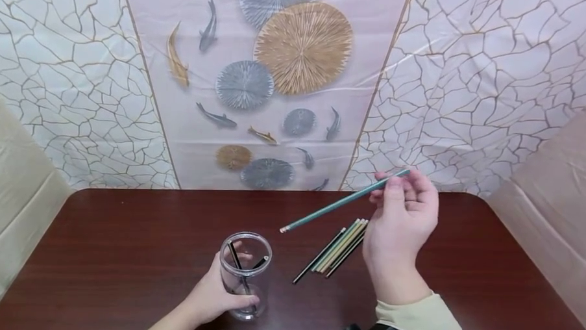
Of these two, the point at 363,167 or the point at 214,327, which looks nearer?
the point at 214,327

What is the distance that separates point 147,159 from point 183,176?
0.330ft

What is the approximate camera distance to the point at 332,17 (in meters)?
0.481

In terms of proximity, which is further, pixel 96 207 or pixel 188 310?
pixel 96 207

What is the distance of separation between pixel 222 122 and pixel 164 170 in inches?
8.35

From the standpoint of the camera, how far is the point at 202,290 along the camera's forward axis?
44.0cm

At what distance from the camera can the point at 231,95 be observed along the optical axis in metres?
0.552

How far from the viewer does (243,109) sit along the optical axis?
0.576 metres

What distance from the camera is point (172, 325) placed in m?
0.388

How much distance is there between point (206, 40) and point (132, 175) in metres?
0.399

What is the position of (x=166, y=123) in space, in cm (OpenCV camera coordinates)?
(-24.8, -9.2, 59.4)

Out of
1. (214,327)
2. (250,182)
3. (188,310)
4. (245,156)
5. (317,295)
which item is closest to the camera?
(188,310)

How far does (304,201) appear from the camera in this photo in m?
0.779

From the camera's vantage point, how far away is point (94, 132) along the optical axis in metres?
0.586

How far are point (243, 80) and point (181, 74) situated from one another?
105 mm

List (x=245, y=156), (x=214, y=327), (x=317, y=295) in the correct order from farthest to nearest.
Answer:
(x=245, y=156) > (x=317, y=295) > (x=214, y=327)

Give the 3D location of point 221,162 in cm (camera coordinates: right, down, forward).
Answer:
(-15.7, -0.6, 67.7)

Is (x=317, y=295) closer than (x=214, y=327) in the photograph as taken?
No

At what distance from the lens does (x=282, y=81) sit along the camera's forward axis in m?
0.540

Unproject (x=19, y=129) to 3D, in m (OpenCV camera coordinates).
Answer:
(-0.522, -0.078, 0.538)

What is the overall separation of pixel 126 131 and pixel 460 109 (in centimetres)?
63.4

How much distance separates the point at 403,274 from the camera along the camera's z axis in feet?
1.134

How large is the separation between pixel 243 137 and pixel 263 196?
0.221 metres
